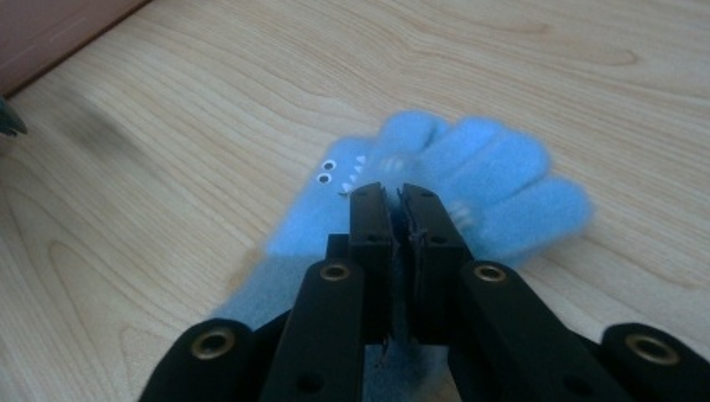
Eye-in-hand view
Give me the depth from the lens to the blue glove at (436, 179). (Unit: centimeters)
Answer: 11.9 centimeters.
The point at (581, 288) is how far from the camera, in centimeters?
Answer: 12.0 centimeters.
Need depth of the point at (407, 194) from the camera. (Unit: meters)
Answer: 0.100 meters.
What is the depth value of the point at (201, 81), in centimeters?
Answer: 19.5 centimeters.
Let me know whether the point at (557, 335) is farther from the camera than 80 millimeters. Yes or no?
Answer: No.
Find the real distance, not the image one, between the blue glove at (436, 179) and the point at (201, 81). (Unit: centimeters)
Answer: 14.4 centimeters.
